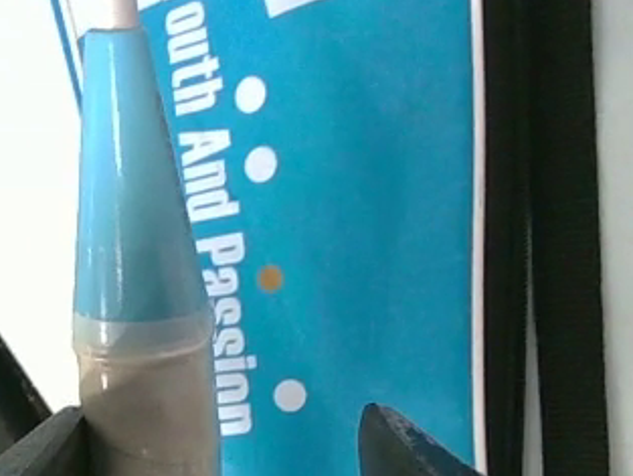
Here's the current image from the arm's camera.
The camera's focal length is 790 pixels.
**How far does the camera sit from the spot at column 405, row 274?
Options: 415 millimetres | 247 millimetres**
247 millimetres

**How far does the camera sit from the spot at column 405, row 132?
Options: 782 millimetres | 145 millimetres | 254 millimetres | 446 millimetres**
254 millimetres

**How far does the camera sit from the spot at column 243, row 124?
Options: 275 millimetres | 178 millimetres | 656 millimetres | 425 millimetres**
275 millimetres

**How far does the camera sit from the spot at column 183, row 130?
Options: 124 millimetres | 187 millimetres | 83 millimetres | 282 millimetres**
282 millimetres

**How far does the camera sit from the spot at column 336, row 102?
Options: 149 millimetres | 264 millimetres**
264 millimetres

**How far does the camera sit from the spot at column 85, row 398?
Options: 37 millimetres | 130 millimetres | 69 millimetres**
130 millimetres

